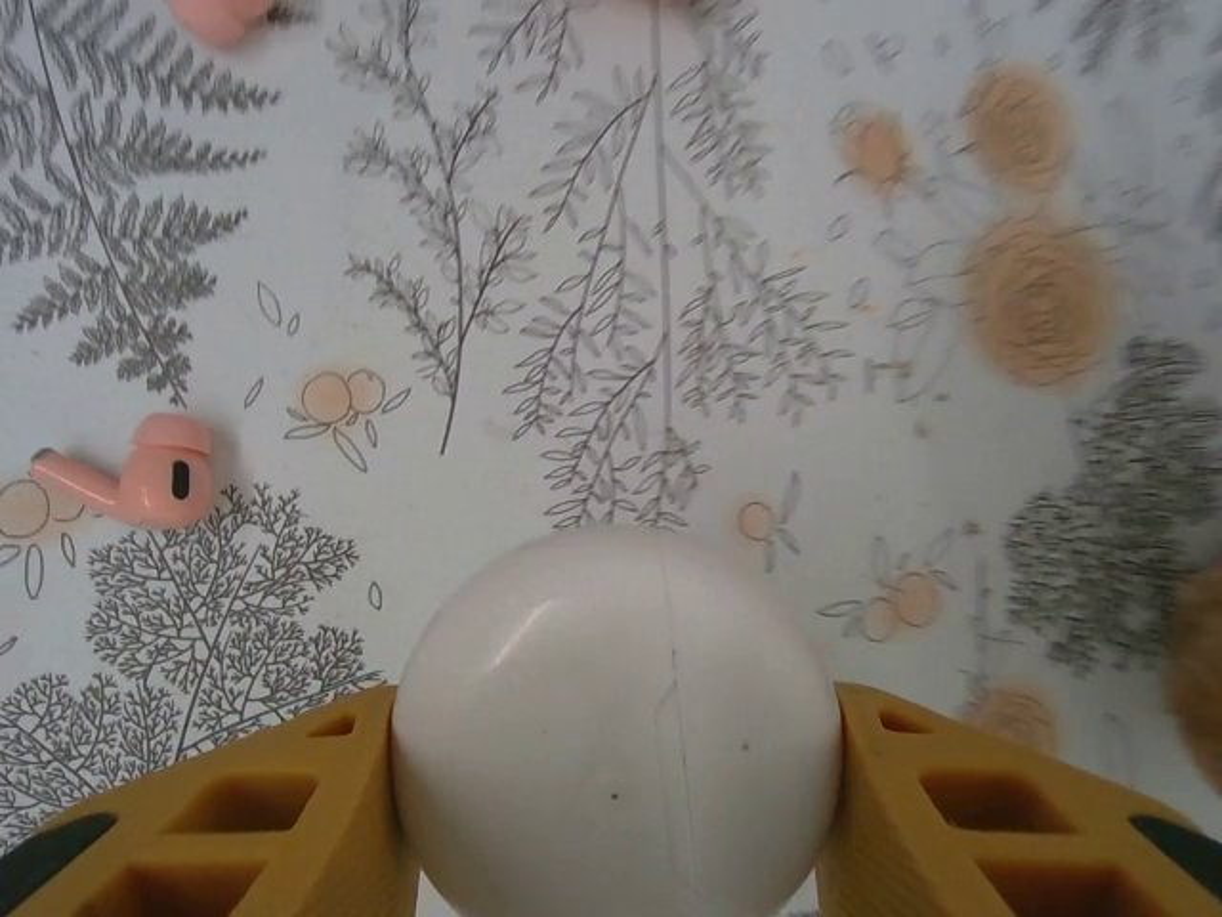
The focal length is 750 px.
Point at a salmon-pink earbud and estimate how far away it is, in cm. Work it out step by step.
Pixel: (136, 474)
Edges: (31, 477), (212, 469)
Apparent size = sqrt((212 - 31)^2 + (477 - 469)^2) = 181 px
Actual size: about 3.3 cm
Distance from the camera = focal length * actual size / apparent size = 750 * 3.3 / 181 = 13.7 cm
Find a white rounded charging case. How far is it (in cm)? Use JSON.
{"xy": [619, 715], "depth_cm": 7.3}
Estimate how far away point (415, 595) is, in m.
0.154
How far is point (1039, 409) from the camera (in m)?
0.179
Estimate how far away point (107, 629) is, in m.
0.145
